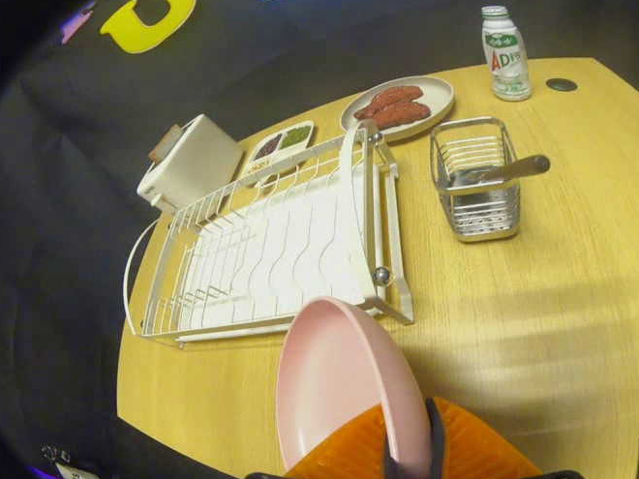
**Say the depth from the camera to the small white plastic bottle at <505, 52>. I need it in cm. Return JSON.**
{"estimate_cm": 31.0}

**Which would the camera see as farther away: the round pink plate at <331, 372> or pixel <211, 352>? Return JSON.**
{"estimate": "pixel <211, 352>"}

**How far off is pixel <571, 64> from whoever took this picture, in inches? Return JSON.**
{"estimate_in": 14.9}

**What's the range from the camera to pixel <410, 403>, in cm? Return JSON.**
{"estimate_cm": 9.9}

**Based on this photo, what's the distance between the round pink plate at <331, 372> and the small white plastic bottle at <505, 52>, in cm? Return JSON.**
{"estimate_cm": 48.6}

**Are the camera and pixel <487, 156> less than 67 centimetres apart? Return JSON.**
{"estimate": true}

